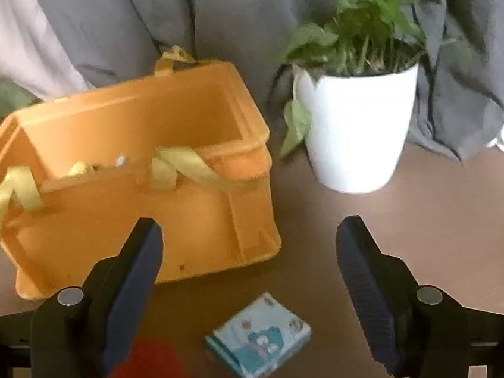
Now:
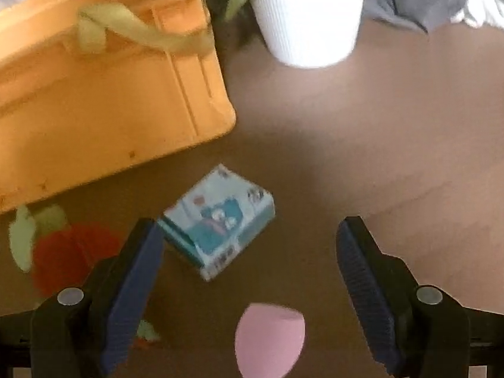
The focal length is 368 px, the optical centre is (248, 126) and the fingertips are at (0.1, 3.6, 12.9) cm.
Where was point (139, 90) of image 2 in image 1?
[197, 217]
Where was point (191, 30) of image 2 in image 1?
[253, 176]
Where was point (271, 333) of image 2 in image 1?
out of view
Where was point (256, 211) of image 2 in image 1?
[295, 339]
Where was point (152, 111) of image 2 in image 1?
[206, 235]
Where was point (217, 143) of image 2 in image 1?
[262, 265]
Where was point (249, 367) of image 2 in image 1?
out of view
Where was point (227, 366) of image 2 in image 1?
out of view
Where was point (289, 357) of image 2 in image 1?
out of view
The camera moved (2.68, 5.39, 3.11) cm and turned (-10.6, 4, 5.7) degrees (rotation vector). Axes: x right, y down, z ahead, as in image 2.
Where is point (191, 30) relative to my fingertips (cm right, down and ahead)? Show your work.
In image 1: (253, 176)
Lens distortion: small
Without the rotation = (253, 176) rotated by (10.6, -4, -5.7) degrees = (229, 108)
Parallax in y = 108 - 30 = 78 px
Pixels from centre = 108 - 126 = -18 px
Depth = (focal length * move down - pixels from centre * move ahead) / parallax = (368 * 5.39 - (-18) * 3.11) / 78 = (1983.52 - (-55.98)) / 78 = 2039.5 / 78 = 26.1 cm
Right of the camera ~ -4.2 cm
Down from the camera ~ -7.1 cm
Offset = (right, down, depth) - fingertips = (-4.2, -7.1, 26.1) - (0.1, 3.6, 12.9) = (-4.3, -10.7, 13.2) cm
Between the fingers? no
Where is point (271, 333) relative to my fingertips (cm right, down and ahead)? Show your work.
In image 1: out of view, so can't triangulate
Depth by eye ~ 17.2 cm
Right of the camera ~ 1.2 cm
Down from the camera ~ 10.9 cm
Offset = (right, down, depth) - fingertips = (1.2, 10.9, 17.2) - (0.1, 3.6, 12.9) = (1.1, 7.3, 4.3) cm
Between the fingers? no
